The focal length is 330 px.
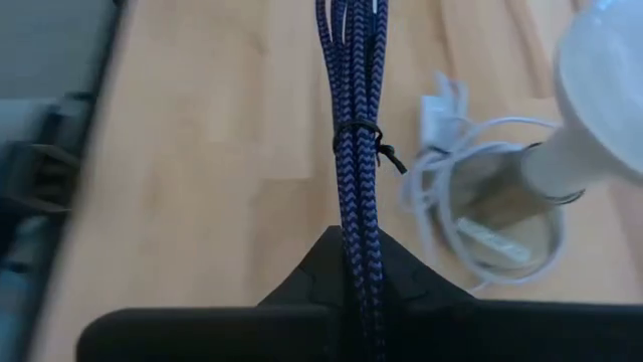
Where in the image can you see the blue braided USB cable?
(351,120)

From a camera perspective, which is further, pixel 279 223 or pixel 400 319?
pixel 279 223

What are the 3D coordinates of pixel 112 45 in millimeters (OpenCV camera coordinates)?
(-210, -139, 327)

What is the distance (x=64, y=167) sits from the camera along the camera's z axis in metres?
0.254

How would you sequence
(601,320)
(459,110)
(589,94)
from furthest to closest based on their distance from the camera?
1. (459,110)
2. (589,94)
3. (601,320)

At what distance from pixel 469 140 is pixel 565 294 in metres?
0.140

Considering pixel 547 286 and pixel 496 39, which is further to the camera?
pixel 496 39

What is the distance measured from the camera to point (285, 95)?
305mm

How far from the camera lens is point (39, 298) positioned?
0.793 feet

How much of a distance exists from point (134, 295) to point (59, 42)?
0.276 m

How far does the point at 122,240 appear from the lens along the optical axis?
0.844ft

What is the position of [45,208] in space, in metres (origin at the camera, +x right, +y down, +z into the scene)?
(-0.202, 0.019, 0.238)

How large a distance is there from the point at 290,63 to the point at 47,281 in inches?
10.70

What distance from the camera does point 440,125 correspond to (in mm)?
261

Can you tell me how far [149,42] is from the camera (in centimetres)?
32.8

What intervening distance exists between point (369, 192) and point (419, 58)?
0.281 m

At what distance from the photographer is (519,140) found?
28.7cm

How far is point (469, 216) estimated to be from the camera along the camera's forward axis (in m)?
0.246
